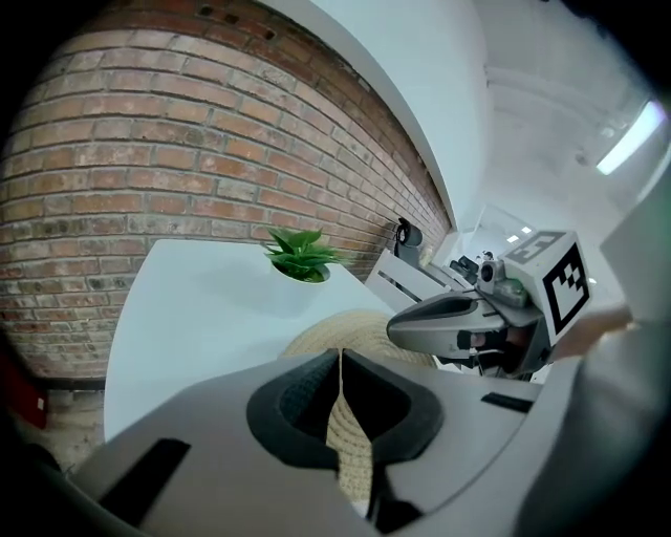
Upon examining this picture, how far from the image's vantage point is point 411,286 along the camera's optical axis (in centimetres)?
71.3

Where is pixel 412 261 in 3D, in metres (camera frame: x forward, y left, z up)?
(1.019, -0.502, 0.060)

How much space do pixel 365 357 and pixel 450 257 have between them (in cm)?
303.2

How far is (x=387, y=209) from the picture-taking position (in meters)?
0.91

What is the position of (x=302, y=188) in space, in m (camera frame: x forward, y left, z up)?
(0.518, 0.129, 0.293)

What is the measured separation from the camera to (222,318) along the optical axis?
0.23 metres

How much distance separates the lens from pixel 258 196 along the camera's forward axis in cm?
44.0

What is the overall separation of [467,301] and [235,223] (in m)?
0.58

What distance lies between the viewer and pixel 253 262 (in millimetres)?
404

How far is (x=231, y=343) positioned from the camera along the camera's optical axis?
0.650 ft

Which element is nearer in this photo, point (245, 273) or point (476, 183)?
point (245, 273)

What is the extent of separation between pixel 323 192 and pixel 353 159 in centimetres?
19.7

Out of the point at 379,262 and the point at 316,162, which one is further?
the point at 379,262

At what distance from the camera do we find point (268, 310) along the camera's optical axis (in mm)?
286

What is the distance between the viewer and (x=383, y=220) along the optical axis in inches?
37.13

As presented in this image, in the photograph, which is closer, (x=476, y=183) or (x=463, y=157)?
(x=463, y=157)

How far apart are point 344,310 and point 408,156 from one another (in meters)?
0.94
